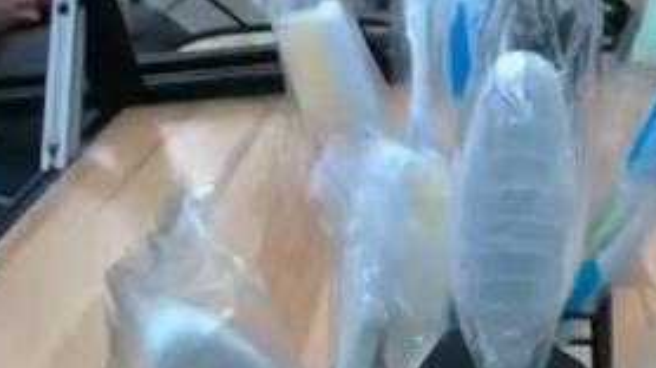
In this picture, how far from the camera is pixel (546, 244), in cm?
8.5 cm.
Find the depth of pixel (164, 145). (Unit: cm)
61.6 cm.
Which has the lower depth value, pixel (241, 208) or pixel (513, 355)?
Pixel (513, 355).
